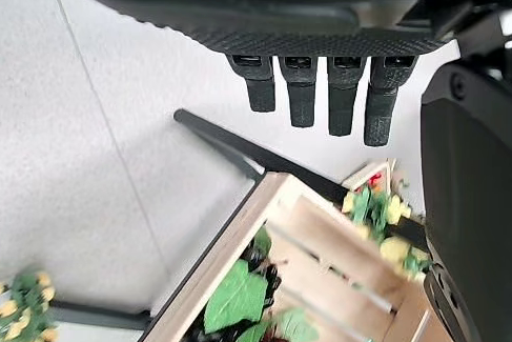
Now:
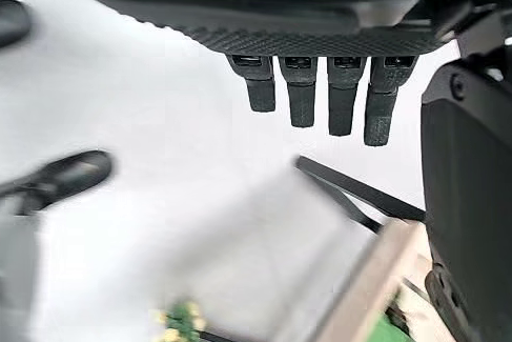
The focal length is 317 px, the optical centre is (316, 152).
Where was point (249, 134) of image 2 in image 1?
[111, 77]
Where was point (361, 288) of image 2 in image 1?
[223, 242]
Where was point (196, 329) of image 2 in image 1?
[45, 299]
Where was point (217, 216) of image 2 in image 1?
[70, 172]
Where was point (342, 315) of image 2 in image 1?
[202, 269]
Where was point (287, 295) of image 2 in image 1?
[168, 257]
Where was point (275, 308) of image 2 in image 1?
[154, 271]
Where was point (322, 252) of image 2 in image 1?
[209, 211]
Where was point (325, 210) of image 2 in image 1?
[212, 169]
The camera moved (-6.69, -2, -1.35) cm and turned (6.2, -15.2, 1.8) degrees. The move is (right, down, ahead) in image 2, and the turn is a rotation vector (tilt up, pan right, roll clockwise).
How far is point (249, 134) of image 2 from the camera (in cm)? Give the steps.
In image 1: (111, 77)
Lens distortion: small
Without the rotation = (111, 77) rotated by (-6.2, 15.2, -1.8) degrees = (216, 124)
Disparity in x = 216 - 249 = -33 px
Pixels from centre = 216 - 316 = -100 px
Depth = (focal length * move right - pixels from centre * move ahead) / disparity = (317 * (-6.69) - (-100) * (-1.35)) / (-33) = (-2120.73 - 135) / (-33) = -2255.73 / (-33) = 68.4 cm
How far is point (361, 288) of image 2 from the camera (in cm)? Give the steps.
In image 1: (223, 242)
Lens distortion: small
Without the rotation = (223, 242) rotated by (-6.2, 15.2, -1.8) degrees = (311, 278)
Disparity in x = 311 - 361 = -50 px
Pixels from centre = 311 - 316 = -5 px
Depth = (focal length * move right - pixels from centre * move ahead) / disparity = (317 * (-6.69) - (-5) * (-1.35)) / (-50) = (-2120.73 - 6.75) / (-50) = -2127.48 / (-50) = 42.5 cm
